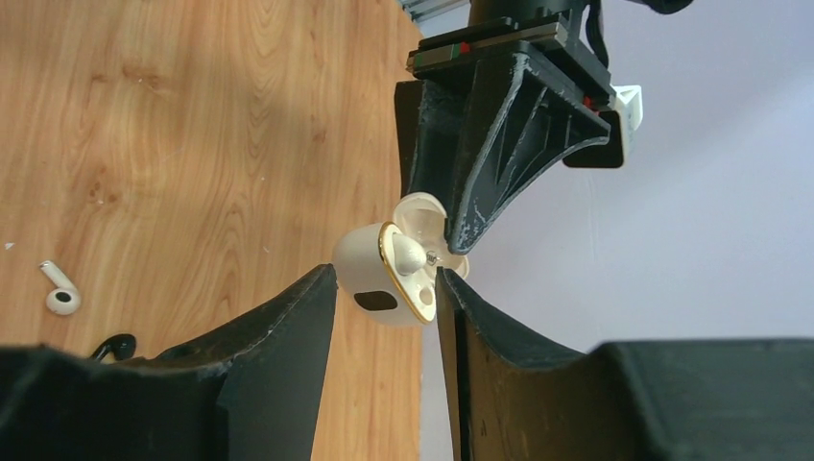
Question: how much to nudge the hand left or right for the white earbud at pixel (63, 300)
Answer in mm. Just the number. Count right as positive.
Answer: -191

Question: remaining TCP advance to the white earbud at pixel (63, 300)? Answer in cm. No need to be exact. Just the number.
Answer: 4

